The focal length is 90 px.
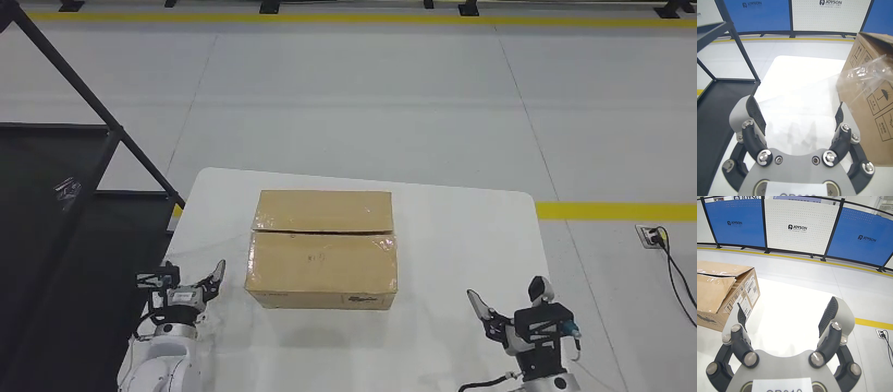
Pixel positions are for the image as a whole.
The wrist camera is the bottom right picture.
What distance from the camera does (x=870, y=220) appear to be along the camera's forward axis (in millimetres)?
1671

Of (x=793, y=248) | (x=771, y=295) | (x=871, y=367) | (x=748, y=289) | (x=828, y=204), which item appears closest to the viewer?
(x=748, y=289)

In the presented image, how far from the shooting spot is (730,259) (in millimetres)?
1892

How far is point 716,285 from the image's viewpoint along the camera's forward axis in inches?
9.78

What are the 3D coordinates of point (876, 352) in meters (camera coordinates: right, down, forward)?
(0.864, 0.617, 0.945)

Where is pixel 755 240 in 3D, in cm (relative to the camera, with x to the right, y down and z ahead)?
(-100.9, -136.1, 214.5)

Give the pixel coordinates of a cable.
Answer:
(884, 334)

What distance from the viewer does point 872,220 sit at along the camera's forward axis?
166.4cm

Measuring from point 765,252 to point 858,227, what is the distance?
2.197 metres

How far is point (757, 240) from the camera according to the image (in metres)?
2.162

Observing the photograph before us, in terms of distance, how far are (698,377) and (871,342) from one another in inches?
55.99

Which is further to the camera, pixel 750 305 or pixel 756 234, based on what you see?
pixel 756 234

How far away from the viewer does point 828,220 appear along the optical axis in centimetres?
177.8

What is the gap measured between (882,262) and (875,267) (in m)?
0.190

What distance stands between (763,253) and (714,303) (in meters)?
2.356

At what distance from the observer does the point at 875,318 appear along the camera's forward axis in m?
1.227

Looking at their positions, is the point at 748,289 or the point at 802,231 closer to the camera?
the point at 748,289

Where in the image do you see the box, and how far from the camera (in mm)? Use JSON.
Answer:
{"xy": [709, 288], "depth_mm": 244}

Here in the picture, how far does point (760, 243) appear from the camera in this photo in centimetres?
220.1
